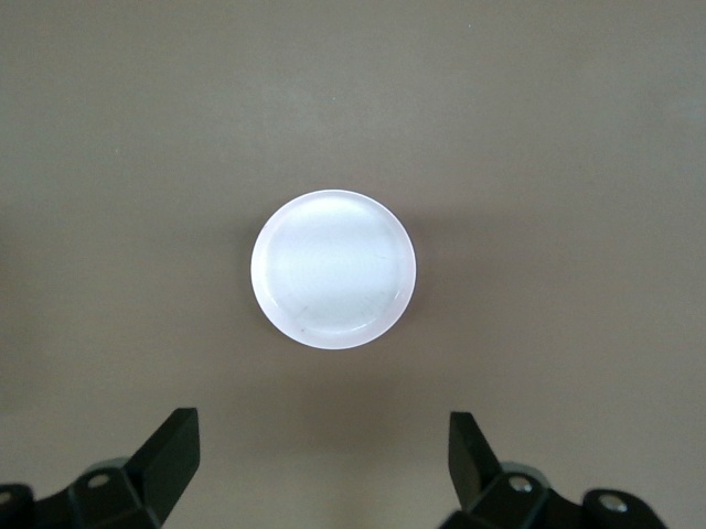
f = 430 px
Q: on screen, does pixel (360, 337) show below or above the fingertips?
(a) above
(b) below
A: a
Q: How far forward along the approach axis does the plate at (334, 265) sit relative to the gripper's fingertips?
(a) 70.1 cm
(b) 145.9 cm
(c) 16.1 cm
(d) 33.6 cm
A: d
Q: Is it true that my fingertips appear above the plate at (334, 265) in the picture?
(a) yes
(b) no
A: b
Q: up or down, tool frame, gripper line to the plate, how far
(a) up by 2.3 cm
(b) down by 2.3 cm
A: a
